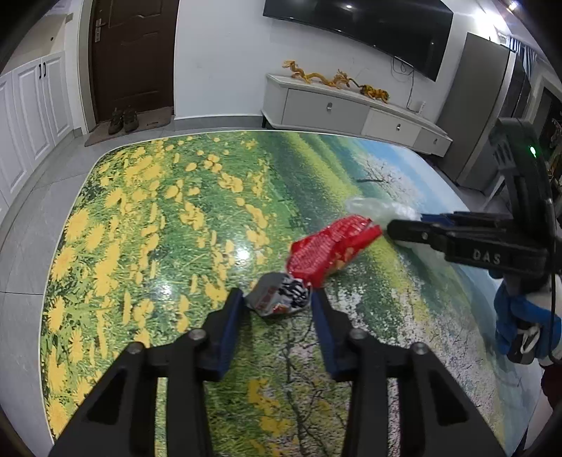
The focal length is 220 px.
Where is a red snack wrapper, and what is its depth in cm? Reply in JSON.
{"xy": [334, 249], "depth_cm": 13.5}
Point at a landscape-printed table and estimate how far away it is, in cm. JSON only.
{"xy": [158, 218], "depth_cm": 16.0}
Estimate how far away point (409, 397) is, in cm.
4.9
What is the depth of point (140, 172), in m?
0.20
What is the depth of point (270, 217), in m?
0.18
